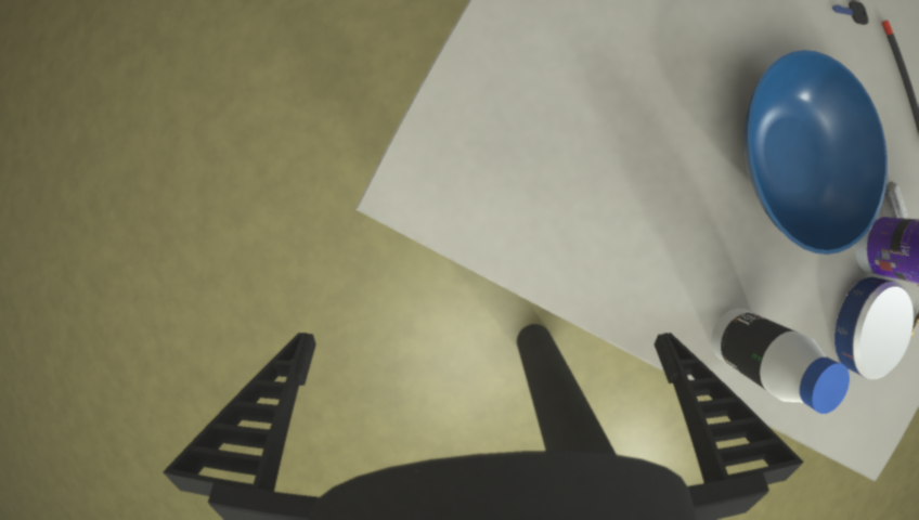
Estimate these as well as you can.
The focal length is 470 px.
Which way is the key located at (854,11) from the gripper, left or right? Easy: right.
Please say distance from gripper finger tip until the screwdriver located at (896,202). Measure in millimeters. The fingertips are 409 millimeters from the screwdriver located at (896,202).
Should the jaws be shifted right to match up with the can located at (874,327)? Yes
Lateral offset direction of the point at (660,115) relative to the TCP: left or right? That's right.
